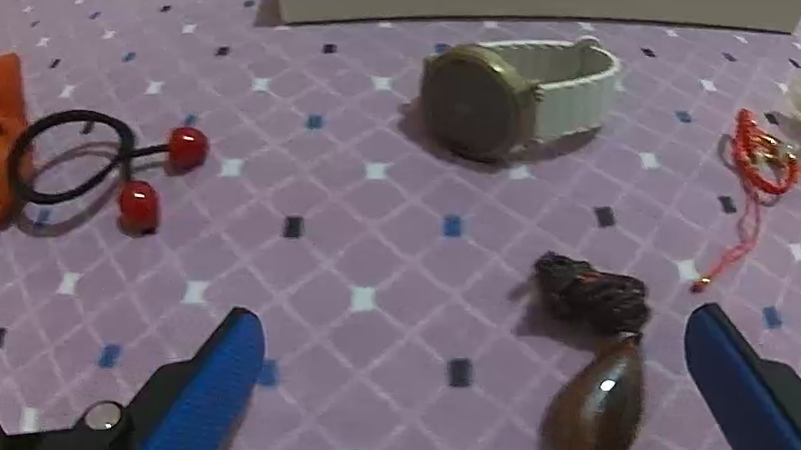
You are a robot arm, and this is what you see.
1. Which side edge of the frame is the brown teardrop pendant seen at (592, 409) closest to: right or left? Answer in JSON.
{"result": "right"}
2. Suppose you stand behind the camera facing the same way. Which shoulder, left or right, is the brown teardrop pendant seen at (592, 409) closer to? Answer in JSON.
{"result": "right"}
